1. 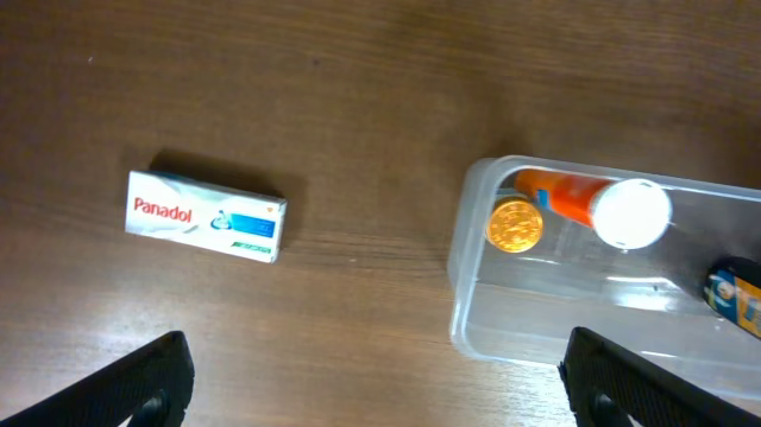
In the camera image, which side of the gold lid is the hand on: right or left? Left
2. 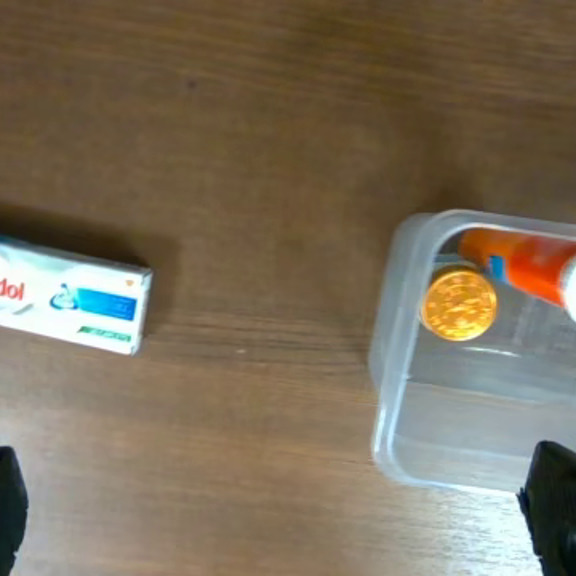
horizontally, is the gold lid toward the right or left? Right
